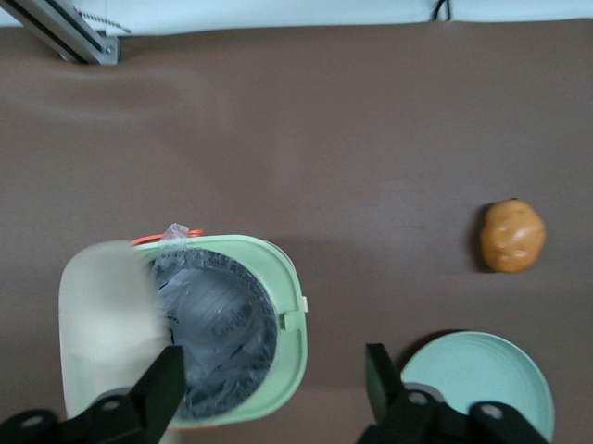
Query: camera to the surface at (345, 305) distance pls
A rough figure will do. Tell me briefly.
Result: About 47cm from the camera.
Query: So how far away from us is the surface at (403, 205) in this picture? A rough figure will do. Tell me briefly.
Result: Somewhere near 48cm.
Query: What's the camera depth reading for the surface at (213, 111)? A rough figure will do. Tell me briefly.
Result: Depth: 48cm.
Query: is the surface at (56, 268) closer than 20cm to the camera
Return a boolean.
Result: False
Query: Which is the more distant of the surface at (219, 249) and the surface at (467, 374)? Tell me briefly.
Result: The surface at (467, 374) is deeper.
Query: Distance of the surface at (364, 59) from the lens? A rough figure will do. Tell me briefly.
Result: I'd say 49cm.
